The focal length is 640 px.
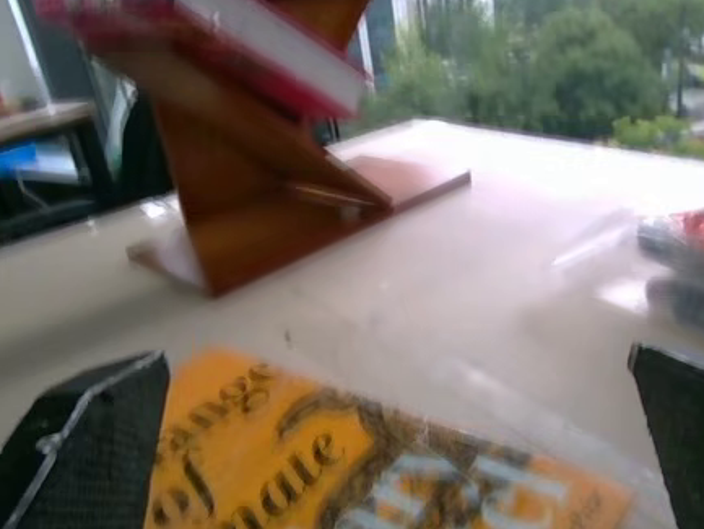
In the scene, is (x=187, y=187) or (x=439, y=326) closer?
(x=439, y=326)

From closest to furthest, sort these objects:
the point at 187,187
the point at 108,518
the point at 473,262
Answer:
1. the point at 108,518
2. the point at 473,262
3. the point at 187,187

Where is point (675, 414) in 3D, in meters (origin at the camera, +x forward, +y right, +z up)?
(0.088, 0.045, -0.021)

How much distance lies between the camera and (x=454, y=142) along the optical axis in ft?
2.63

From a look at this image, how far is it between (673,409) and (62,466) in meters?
0.08

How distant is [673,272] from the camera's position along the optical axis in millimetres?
313

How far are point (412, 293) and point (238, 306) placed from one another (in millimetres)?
126

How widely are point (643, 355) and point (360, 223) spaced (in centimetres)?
47.0

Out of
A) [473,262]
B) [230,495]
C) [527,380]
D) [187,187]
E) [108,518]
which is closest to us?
[108,518]

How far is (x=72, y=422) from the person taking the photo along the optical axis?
0.231ft

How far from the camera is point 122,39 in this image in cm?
43.7

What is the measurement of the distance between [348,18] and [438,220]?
0.590 ft

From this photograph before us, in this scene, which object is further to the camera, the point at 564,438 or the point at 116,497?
the point at 564,438

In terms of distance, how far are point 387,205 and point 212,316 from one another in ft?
0.66

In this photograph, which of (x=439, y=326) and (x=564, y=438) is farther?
(x=439, y=326)

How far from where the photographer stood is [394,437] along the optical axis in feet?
0.82

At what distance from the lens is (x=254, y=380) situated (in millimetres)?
310

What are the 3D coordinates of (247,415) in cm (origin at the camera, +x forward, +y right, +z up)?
(28.4, -4.7, -6.8)

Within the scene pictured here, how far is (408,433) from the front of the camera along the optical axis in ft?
0.82

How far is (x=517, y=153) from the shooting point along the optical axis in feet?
2.32

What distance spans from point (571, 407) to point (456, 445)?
0.08m

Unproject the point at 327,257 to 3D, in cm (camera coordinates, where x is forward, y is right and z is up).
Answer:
(51.7, -2.0, 0.5)

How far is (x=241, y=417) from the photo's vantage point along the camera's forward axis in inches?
11.16
